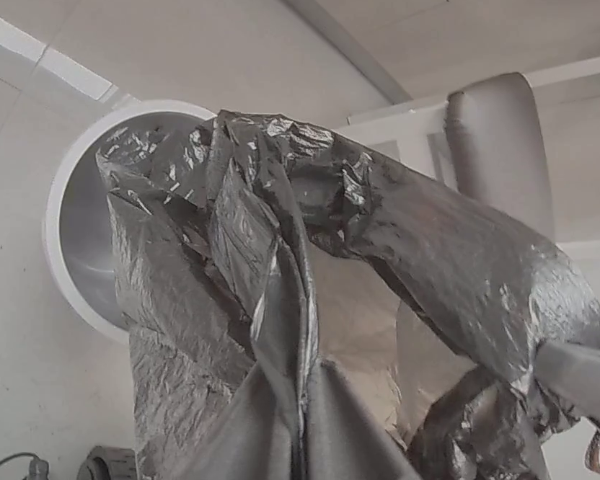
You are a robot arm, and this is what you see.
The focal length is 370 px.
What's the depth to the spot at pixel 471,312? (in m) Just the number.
0.095

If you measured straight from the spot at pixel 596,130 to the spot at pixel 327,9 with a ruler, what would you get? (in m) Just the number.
0.722

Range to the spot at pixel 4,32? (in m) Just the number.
0.374

